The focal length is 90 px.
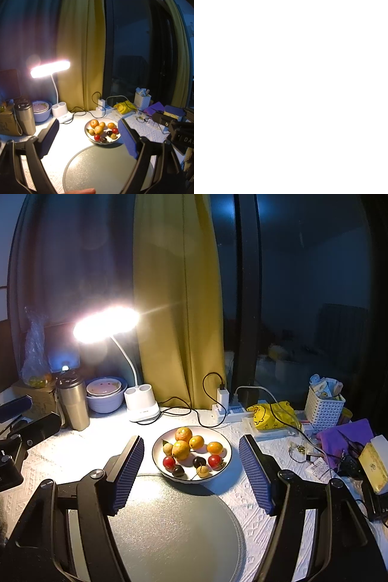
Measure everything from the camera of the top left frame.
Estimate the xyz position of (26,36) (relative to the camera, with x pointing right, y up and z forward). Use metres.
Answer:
(-0.364, 0.327, 0.295)

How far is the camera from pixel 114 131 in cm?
40.1

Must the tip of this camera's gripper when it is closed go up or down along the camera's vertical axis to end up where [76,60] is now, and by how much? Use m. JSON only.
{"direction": "up", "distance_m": 0.213}

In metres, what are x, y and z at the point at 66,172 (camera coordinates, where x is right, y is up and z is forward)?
(-0.091, -0.244, 0.208)

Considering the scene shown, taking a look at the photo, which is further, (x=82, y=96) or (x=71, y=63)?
(x=82, y=96)

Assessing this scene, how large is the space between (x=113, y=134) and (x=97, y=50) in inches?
16.38

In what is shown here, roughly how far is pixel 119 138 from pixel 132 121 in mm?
173

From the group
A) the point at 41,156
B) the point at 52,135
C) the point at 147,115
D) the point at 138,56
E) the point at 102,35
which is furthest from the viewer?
the point at 138,56

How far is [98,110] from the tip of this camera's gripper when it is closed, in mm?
458

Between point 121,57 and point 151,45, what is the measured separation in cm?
52.4

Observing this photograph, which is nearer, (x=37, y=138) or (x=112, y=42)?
(x=37, y=138)

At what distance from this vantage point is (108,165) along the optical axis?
0.820 ft

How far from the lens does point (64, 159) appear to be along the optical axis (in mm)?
258

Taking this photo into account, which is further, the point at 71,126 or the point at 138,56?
the point at 138,56

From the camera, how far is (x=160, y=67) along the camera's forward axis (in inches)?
35.40

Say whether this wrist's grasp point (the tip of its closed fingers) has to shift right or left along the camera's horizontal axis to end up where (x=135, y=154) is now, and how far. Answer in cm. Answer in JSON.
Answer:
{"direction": "right", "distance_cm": 4.9}

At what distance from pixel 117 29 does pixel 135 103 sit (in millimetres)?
570

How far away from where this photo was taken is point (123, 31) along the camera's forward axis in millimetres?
550

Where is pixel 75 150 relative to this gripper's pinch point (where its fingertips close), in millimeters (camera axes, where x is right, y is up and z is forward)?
(-66, -176, 174)

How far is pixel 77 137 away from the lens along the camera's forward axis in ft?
1.225

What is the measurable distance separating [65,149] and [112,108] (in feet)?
1.297

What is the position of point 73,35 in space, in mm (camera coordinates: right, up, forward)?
(-103, 290, 349)

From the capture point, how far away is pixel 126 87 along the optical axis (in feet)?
2.484

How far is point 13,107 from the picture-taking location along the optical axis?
0.852ft

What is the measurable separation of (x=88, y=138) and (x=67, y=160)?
145mm

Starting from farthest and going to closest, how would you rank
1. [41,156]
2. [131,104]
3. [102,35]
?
[131,104] → [102,35] → [41,156]

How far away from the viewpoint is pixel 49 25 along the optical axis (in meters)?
0.323
